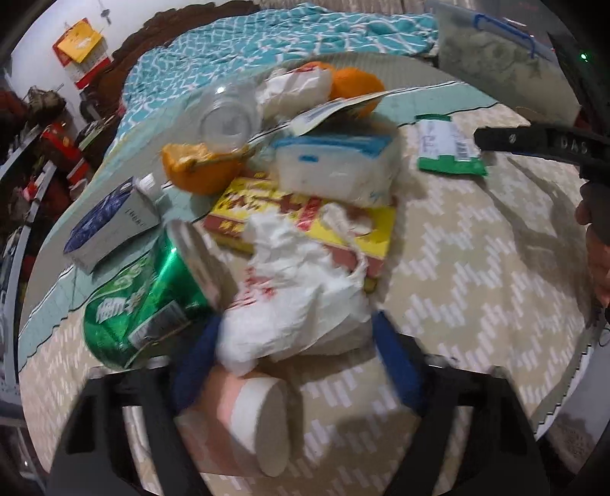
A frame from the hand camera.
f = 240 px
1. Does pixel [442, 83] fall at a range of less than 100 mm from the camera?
No
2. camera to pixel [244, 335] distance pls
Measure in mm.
About 89 mm
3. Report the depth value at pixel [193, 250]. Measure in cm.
About 10.9 cm
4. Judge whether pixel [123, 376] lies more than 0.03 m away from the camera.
Yes
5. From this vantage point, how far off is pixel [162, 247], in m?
About 0.105 m
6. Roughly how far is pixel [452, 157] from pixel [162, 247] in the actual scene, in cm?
About 22.9 cm
